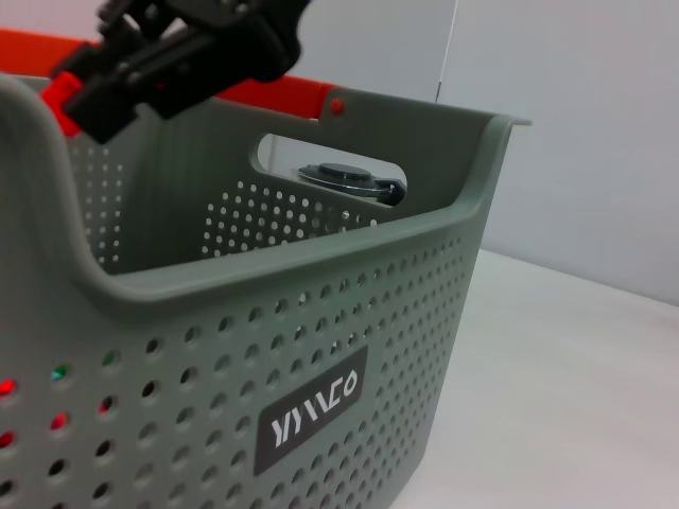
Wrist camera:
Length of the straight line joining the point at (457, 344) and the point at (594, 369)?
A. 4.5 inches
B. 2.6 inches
A.
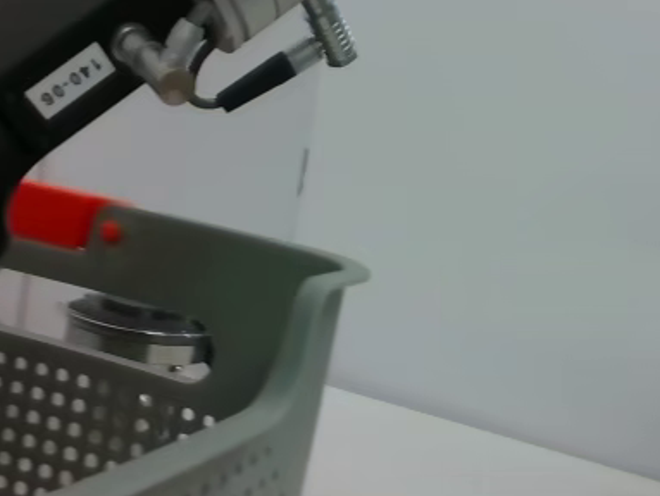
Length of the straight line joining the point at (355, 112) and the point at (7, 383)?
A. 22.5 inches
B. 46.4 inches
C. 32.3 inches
A.
